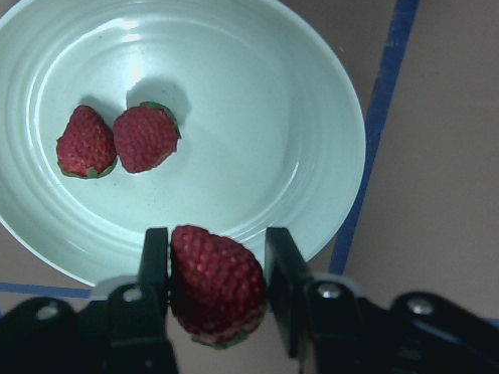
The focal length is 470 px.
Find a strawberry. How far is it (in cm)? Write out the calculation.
Pixel: (218, 290)
Opposite edges: (217, 347), (219, 236)
Size in the image = √((219 − 217)² + (347 − 236)²) = 111 px
True size ≈ 3.1 cm
Distance = focal length × true size / size in the image = 470 × 3.1 / 111 = 13.1 cm
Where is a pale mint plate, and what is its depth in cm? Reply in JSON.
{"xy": [115, 36], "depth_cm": 21.5}
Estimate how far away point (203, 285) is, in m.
0.129
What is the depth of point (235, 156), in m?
0.247
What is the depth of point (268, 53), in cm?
21.1
